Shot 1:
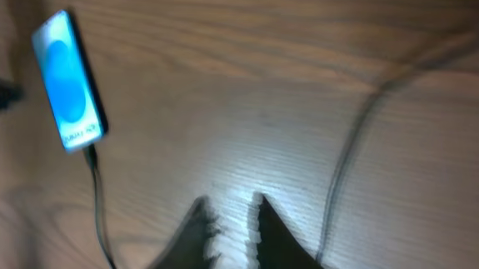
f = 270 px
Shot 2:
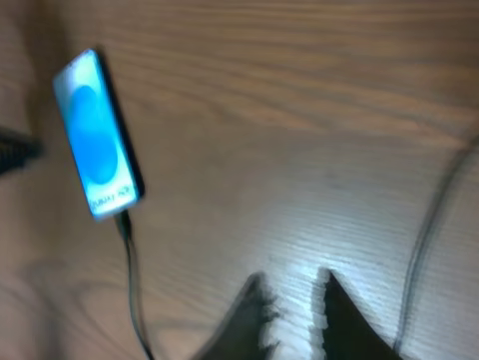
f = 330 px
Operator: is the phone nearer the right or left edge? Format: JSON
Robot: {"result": "left"}
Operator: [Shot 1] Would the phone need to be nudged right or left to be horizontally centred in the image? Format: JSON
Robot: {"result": "right"}
